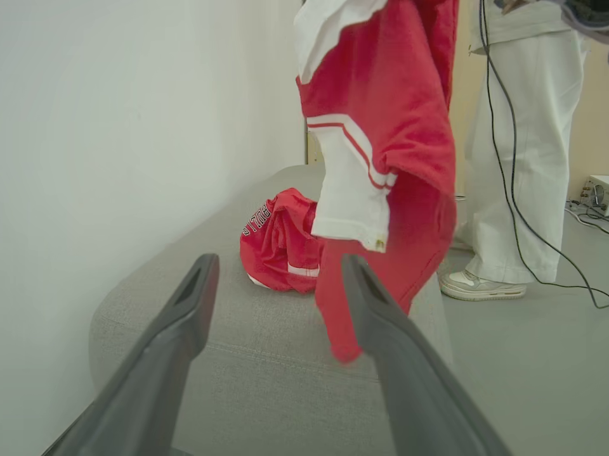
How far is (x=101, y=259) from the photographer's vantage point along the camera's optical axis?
605mm

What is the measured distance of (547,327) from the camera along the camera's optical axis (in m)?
0.89

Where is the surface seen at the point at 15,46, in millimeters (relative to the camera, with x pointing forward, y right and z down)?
(404, -412, -262)

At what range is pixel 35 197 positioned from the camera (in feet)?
1.53

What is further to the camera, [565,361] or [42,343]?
[565,361]

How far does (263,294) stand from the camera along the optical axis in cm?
44.3

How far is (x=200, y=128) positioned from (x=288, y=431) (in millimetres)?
769

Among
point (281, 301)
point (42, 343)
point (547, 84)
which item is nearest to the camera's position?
point (281, 301)

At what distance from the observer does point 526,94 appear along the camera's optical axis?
0.79m

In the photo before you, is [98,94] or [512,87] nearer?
[98,94]

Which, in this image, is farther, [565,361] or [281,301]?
[565,361]

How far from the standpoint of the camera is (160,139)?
711 millimetres

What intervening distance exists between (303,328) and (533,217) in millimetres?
813

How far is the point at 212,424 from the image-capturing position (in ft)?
1.28

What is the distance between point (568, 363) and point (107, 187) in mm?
1159

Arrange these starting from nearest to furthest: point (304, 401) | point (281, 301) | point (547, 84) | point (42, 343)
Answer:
point (304, 401), point (281, 301), point (42, 343), point (547, 84)

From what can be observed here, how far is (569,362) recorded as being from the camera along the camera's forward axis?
0.77 metres

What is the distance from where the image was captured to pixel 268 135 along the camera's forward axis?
1315 millimetres

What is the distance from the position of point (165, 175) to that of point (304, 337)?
1.857ft

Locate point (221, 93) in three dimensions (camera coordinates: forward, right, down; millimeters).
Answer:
(920, -248, -404)

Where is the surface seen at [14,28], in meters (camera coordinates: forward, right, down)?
(0.398, -0.408, -0.285)

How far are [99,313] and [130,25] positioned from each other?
0.54 m

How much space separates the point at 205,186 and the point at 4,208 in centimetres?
52.5
